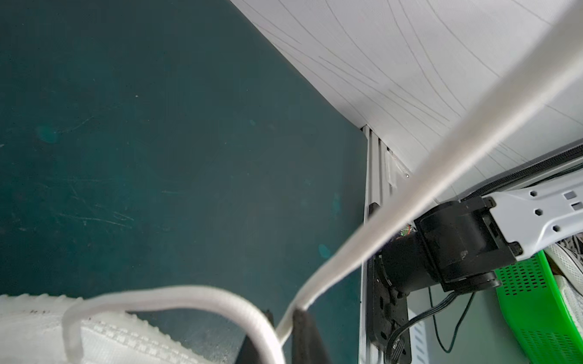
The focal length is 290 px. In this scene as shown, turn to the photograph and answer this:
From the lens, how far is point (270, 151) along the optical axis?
1.182 feet

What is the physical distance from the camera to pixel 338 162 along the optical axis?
46.6 cm

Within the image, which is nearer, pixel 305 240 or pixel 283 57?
pixel 305 240

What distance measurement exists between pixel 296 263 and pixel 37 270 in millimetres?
211

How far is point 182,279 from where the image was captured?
22.2 cm

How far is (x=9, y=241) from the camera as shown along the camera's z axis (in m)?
0.163

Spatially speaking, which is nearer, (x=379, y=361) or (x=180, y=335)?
(x=180, y=335)

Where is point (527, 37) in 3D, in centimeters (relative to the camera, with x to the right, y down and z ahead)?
(39.1, -22.5, 47.8)

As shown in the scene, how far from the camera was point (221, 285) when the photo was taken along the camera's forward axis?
241 millimetres

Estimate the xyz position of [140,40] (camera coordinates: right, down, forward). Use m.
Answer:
(-0.159, -0.140, 0.294)

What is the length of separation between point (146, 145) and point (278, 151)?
0.166 meters

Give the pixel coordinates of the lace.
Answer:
(503, 105)

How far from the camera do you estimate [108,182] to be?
0.701 ft

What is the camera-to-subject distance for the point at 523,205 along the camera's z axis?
307 mm

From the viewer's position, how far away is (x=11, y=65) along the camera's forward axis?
0.653 feet

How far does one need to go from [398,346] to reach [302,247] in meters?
0.154

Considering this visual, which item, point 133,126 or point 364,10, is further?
point 364,10

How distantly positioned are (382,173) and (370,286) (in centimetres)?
25.7
